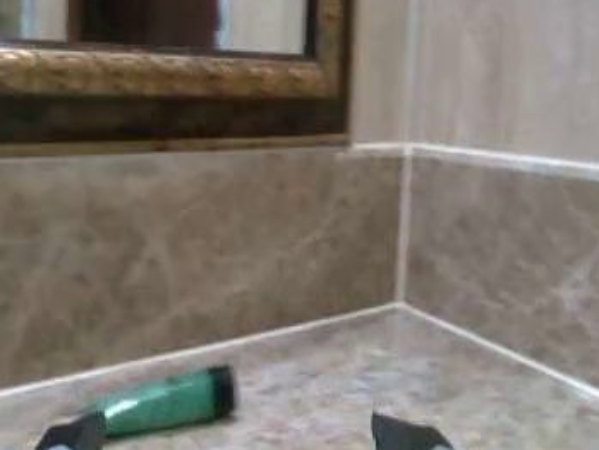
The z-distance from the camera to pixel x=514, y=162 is 499 mm.
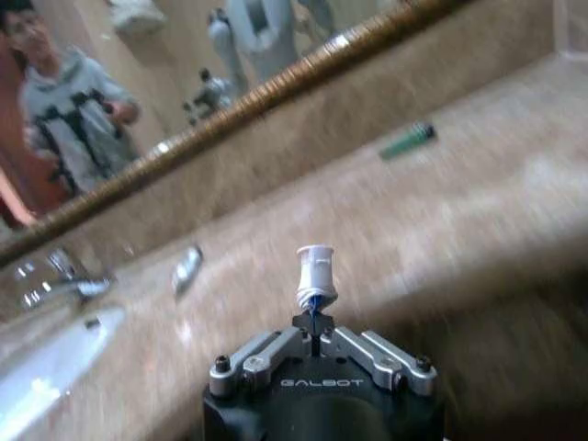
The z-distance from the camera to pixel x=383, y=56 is 591 mm.
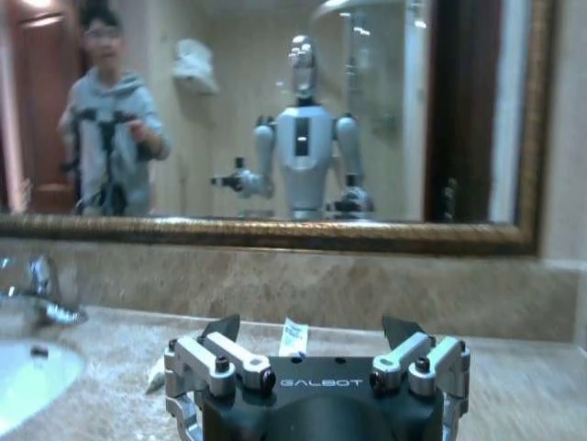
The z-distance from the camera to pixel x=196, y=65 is 2658 mm.
